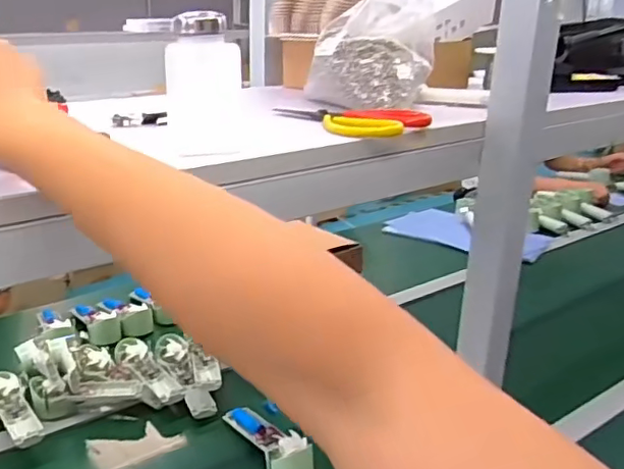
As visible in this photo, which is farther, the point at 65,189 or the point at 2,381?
the point at 2,381

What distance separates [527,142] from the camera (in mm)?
590

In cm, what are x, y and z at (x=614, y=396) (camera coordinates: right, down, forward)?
(66.7, 36.1, 141.5)

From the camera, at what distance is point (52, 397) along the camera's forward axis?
0.859 metres

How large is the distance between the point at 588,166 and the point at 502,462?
7.085ft

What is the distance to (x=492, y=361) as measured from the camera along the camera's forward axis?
2.224 feet

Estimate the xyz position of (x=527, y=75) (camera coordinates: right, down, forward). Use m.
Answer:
(0.198, -0.149, 0.572)

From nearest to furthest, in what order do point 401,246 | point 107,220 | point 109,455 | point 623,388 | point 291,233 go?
point 291,233 < point 107,220 < point 109,455 < point 623,388 < point 401,246

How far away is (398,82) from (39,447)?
2.252 ft

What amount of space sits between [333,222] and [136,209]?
73.44 inches

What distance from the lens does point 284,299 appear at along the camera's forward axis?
258mm

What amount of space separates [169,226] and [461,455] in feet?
0.534

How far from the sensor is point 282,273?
0.258m

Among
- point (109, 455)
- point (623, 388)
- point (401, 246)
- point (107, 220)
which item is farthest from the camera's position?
point (401, 246)

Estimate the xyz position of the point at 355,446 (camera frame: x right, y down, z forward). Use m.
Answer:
(0.017, 0.087, 0.246)

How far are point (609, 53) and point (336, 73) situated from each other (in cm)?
50.2

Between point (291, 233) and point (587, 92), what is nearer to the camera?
point (291, 233)

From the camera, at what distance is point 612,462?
93.5cm

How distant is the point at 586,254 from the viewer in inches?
47.97

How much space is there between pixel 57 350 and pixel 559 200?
1.512m

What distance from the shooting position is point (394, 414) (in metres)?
0.238

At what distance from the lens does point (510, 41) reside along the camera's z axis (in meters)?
0.573

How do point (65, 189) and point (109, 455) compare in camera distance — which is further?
point (109, 455)
